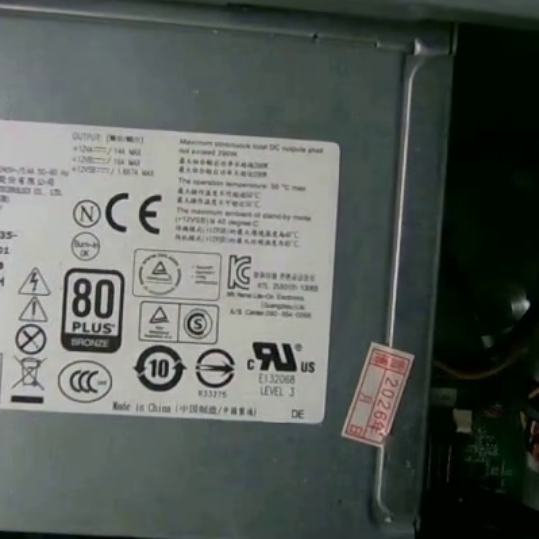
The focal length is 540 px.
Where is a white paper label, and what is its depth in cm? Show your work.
Pixel: (46, 268)
Opposite edges: (80, 411), (97, 127)
Span in pixels = √((97 - 80)² + (411 - 127)²) = 285 px
Real span ≈ 4.2 cm
Distance = focal length · real span / span in pixels = 540 · 4.2 / 285 = 8.0 cm
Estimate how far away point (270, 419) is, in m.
0.081
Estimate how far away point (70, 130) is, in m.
0.079
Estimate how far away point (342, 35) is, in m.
0.081
